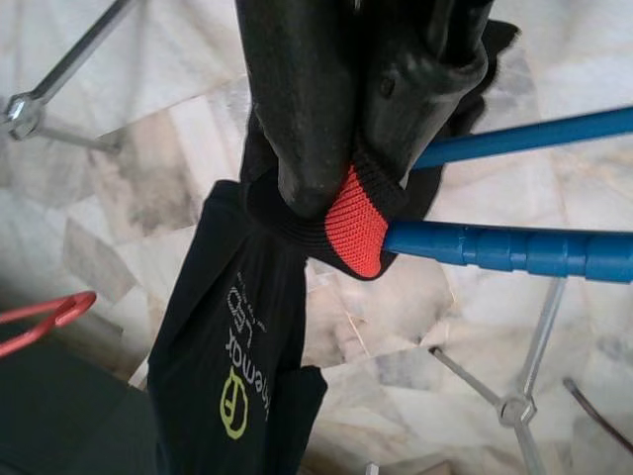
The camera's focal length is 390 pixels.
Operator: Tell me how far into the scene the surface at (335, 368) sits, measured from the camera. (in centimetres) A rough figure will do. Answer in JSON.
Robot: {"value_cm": 134}
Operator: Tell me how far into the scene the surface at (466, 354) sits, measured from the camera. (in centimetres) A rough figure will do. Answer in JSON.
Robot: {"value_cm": 116}
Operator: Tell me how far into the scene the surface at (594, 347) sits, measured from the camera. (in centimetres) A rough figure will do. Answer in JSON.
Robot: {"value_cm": 104}
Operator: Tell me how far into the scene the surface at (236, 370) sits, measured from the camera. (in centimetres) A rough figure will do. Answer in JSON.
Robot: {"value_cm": 44}
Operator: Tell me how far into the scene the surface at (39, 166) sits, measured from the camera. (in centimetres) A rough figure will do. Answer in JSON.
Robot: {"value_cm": 114}
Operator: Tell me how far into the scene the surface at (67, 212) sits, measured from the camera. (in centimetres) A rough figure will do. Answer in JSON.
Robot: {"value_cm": 122}
